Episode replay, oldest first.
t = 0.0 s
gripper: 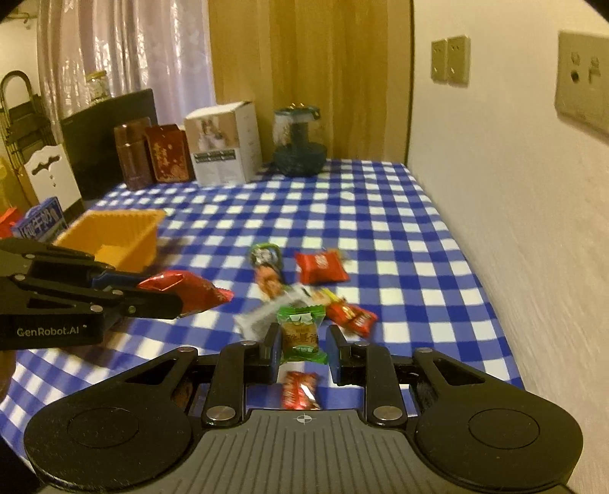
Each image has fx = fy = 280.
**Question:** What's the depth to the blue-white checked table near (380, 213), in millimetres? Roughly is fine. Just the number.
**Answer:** 509

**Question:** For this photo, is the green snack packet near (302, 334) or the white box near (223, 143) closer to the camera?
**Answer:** green snack packet

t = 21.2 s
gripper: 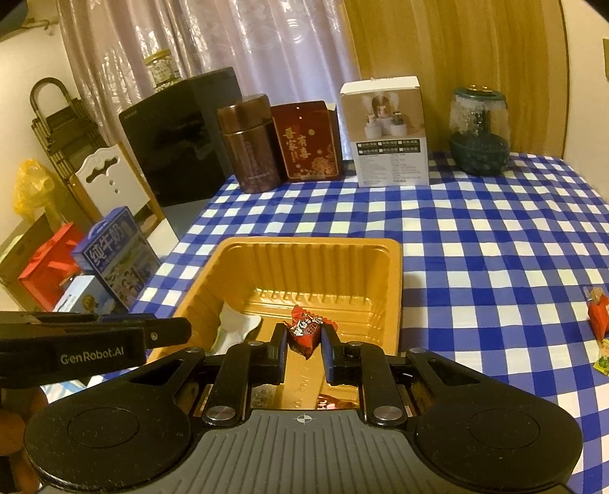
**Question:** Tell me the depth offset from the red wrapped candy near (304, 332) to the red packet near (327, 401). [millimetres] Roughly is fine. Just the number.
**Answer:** 101

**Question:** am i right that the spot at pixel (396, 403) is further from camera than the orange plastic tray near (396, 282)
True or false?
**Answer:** False

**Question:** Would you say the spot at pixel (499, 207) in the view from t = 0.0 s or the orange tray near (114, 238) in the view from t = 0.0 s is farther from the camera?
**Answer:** orange tray near (114, 238) in the view from t = 0.0 s

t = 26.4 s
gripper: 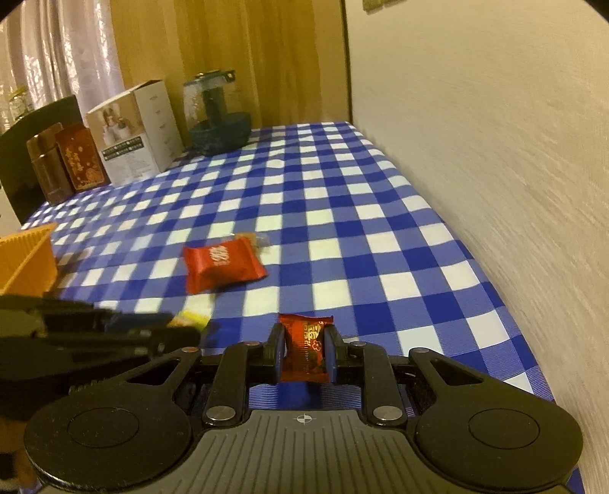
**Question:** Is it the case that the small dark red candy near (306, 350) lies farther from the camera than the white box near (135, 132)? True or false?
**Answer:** False

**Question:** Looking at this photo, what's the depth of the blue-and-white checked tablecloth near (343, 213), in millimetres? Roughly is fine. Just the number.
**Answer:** 307

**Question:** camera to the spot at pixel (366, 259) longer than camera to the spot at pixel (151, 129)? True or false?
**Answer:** False

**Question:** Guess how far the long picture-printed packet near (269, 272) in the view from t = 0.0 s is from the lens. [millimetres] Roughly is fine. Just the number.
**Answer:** 350

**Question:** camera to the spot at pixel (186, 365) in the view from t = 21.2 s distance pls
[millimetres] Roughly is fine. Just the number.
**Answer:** 77

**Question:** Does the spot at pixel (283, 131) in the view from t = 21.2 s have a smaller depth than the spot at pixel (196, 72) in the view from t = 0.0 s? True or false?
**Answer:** True

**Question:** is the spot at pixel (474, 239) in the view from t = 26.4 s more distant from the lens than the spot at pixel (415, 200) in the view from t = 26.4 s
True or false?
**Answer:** False

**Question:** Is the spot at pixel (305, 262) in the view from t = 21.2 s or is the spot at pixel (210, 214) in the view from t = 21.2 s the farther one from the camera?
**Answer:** spot at pixel (210, 214) in the view from t = 21.2 s

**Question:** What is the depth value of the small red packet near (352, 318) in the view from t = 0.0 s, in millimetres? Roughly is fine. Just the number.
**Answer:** 293

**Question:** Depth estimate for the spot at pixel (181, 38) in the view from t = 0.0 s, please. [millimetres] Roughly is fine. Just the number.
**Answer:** 1129

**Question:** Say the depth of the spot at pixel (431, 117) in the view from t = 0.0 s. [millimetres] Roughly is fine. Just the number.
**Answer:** 509

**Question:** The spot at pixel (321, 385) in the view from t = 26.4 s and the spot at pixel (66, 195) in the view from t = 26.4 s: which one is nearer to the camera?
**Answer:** spot at pixel (321, 385) in the view from t = 26.4 s

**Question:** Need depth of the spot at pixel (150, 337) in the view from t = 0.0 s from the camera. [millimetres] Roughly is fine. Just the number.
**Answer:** 303

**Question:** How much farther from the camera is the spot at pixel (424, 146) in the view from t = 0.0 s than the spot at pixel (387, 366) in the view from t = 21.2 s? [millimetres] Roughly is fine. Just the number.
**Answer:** 493

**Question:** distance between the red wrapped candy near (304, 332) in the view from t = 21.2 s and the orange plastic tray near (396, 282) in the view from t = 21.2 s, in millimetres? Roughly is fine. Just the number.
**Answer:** 142

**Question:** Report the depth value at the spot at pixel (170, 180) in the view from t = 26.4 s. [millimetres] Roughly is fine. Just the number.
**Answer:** 456

